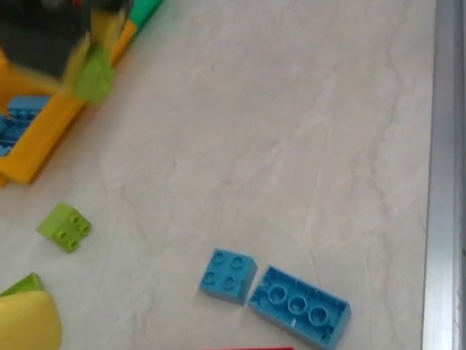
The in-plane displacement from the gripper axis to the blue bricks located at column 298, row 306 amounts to 1.5 cm to the right and 16.0 cm down.
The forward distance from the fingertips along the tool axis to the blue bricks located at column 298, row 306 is 15.9 cm.
